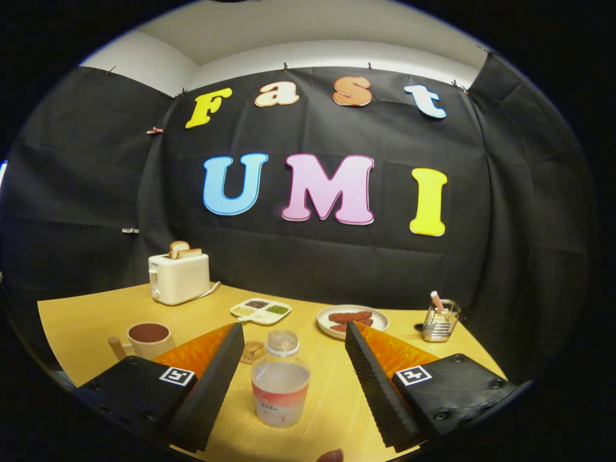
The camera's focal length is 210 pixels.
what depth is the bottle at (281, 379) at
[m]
0.148 metres
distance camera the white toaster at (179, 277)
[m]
0.537 metres
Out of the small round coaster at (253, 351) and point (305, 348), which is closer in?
The small round coaster at (253, 351)
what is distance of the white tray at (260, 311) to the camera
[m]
0.551 metres
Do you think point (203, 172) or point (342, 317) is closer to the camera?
Point (342, 317)
